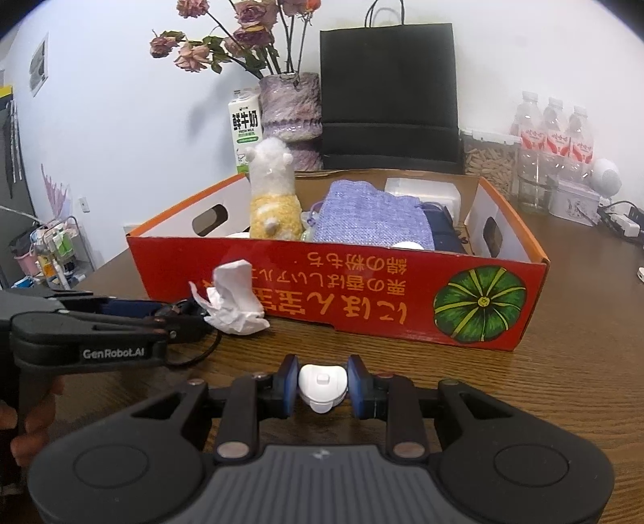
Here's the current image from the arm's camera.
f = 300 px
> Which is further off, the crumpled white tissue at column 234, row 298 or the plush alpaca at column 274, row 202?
plush alpaca
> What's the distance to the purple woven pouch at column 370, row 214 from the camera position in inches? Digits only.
9.7
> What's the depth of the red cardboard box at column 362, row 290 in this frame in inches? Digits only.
7.2
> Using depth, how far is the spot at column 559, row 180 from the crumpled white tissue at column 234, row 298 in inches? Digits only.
22.2
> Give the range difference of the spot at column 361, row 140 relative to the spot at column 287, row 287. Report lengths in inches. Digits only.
12.0
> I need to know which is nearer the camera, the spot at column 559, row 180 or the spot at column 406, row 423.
spot at column 406, row 423
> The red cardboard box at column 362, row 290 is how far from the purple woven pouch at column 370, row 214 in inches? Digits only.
3.6
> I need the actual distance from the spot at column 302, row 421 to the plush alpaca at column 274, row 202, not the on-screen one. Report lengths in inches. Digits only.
8.8
